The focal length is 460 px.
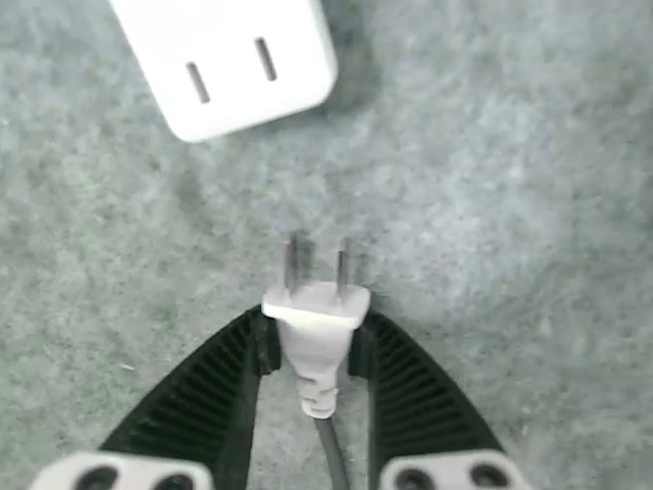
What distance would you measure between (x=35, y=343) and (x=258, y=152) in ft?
0.285

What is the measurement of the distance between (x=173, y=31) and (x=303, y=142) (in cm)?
3.4

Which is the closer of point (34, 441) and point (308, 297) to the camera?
point (308, 297)

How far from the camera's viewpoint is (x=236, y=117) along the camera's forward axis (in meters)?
0.080

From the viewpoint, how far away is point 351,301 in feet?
0.360

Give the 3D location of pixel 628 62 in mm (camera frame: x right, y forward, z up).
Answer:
(56, 88, 35)

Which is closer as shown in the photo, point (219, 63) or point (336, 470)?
point (219, 63)

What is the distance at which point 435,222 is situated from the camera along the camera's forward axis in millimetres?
105

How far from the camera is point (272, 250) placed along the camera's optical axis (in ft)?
0.365

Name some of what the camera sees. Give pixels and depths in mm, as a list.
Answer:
- white outlet socket (225, 61): 76 mm

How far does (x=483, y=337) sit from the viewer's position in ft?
0.388

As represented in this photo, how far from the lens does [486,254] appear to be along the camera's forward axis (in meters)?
0.108

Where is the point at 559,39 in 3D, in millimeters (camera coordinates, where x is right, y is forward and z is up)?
(42, 87, 39)

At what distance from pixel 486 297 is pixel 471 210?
24 millimetres

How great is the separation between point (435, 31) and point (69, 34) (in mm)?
72

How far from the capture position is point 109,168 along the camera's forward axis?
0.344ft

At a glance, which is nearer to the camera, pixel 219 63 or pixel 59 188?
pixel 219 63

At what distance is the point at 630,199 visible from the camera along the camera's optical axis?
100 mm
